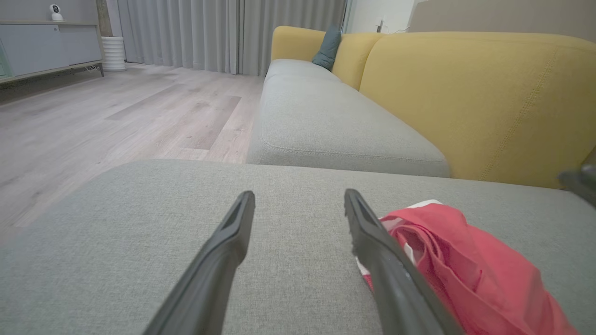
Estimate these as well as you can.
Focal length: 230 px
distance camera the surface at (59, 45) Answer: 1.73 m.
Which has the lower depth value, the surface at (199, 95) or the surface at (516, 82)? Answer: The surface at (516, 82).
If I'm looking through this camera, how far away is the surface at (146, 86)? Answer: 2.15 m.
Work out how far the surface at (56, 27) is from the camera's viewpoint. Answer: 1.67 m.
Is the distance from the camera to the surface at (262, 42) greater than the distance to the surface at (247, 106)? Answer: Yes.
